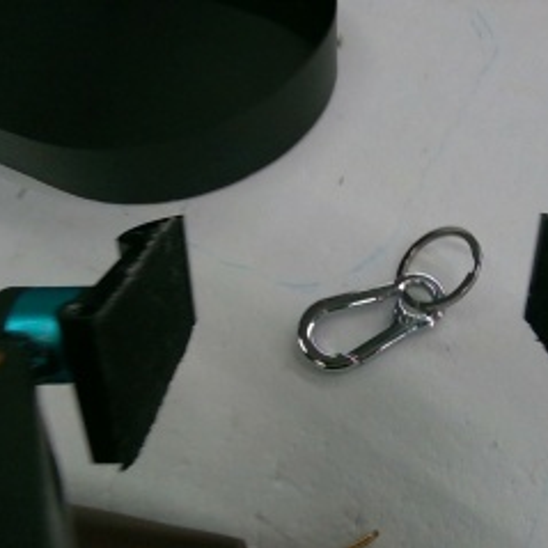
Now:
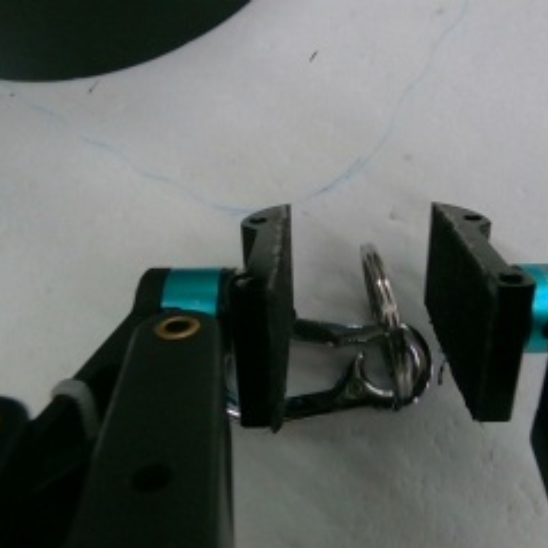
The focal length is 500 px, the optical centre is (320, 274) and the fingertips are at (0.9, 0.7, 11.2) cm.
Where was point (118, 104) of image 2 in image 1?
[204, 217]
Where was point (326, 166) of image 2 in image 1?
[357, 253]
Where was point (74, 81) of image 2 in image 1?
[171, 203]
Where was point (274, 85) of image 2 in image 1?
[315, 201]
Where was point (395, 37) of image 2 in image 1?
[396, 168]
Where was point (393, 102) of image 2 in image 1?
[399, 209]
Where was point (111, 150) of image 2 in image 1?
[200, 248]
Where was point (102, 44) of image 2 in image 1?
[195, 177]
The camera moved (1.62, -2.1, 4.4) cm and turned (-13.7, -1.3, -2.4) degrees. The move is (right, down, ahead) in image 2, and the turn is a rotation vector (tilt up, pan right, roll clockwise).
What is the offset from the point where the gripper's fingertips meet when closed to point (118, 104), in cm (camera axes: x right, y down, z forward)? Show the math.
In image 1: (204, 217)
Lens distortion: small
Corrected for the turn = (204, 217) rotated by (13.7, 1.3, 2.4) degrees = (215, 86)
Shift in x = 215 − 118 = 97 px
Pixels from centre = 215 − 320 = -105 px
Depth = (focal length × move right − pixels from centre × move ahead) / shift = (500 × 1.62 − (-105) × 4.4) / 97 = (810 − (-462)) / 97 = 1272 / 97 = 13.1 cm
Right of the camera = (x − centre x) × depth / focal length = (118 − 320) × 13.1 / 500 = -5.3 cm
Down from the camera = (y − centre y) × depth / focal length = (104 − 274) × 13.1 / 500 = -4.5 cm
Offset = (right, down, depth) − fingertips = (-5.3, -4.5, 13.1) − (0.9, 0.7, 11.2) = (-6.2, -5.2, 1.9) cm
Between the fingers? no
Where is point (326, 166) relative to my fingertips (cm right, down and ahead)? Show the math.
In image 1: (357, 253)
Lens distortion: small
Corrected for the turn = (357, 253) rotated by (13.7, 1.3, 2.4) degrees = (374, 131)
Shift in x = 374 − 326 = 48 px
Pixels from centre = 374 − 320 = 54 px
Depth = (focal length × move right − pixels from centre × move ahead) / shift = (500 × 1.62 − 54 × 4.4) / 48 = (810 − 237.6) / 48 = 572.4 / 48 = 11.9 cm
Right of the camera = (x − centre x) × depth / focal length = (326 − 320) × 11.9 / 500 = 0.1 cm
Down from the camera = (y − centre y) × depth / focal length = (166 − 274) × 11.9 / 500 = -2.6 cm
Offset = (right, down, depth) − fingertips = (0.1, -2.6, 11.9) − (0.9, 0.7, 11.2) = (-0.8, -3.3, 0.7) cm
Between the fingers? no
